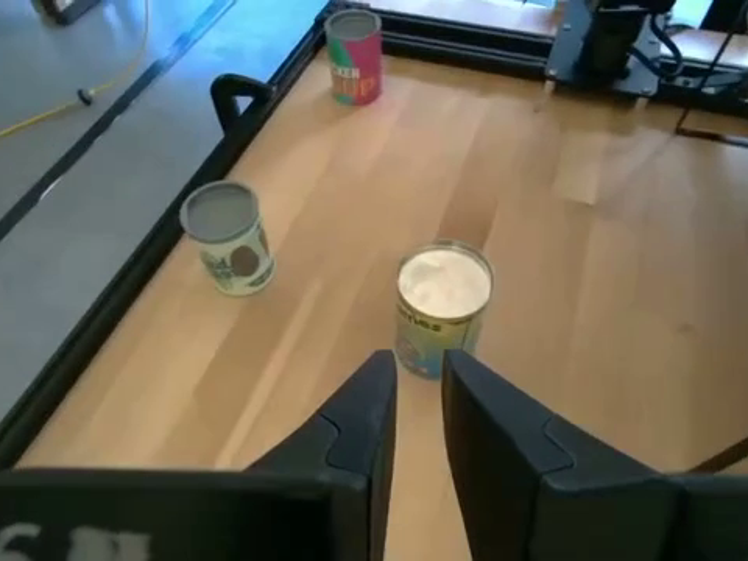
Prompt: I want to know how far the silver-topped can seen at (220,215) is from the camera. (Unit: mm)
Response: Approximately 421 mm.

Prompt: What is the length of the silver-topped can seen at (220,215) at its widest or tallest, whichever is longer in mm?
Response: 103 mm, roughly.

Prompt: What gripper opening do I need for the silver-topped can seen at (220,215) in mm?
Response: Maybe 51 mm.

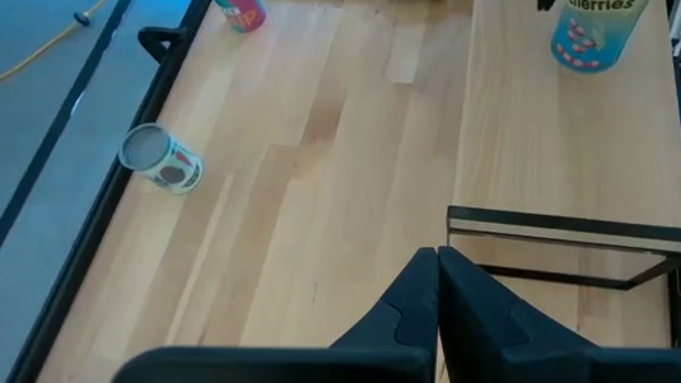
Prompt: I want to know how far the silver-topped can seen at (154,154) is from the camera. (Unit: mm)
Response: Approximately 512 mm.

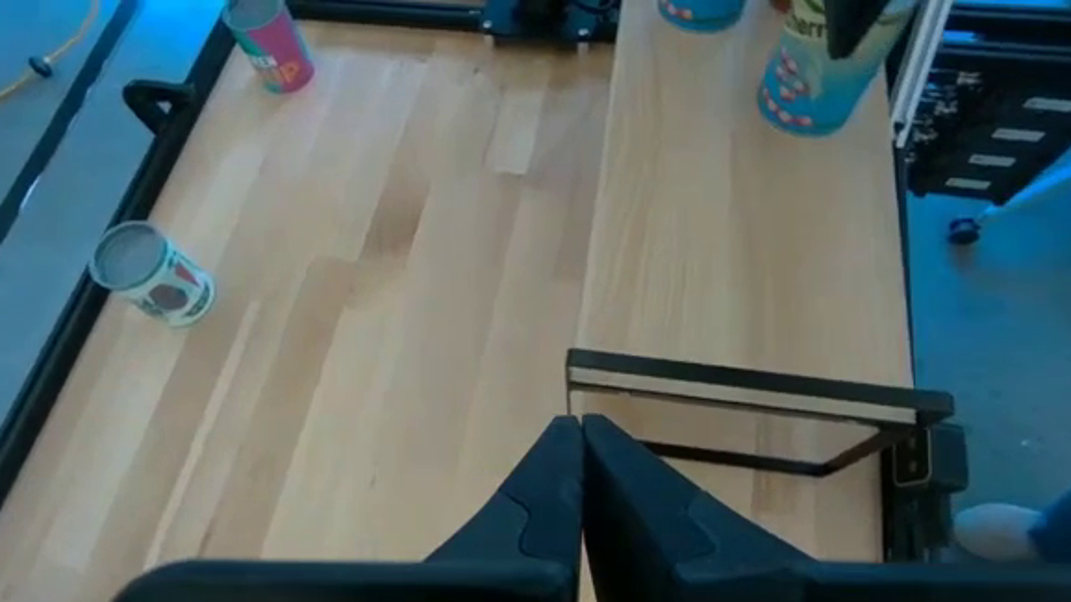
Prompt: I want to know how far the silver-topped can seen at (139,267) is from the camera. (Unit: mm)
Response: Approximately 506 mm.

